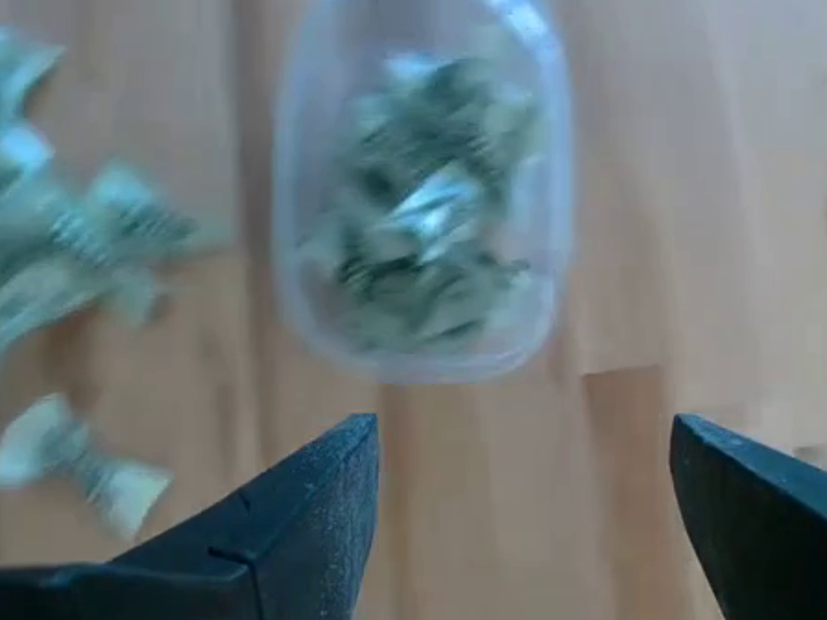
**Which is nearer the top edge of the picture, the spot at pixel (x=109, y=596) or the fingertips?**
the fingertips

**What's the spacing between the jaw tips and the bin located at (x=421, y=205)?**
around 12.1 centimeters

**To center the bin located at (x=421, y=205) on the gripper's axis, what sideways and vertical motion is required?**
left by 2.9 centimeters, up by 2.4 centimeters

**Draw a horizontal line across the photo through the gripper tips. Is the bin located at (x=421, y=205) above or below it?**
above

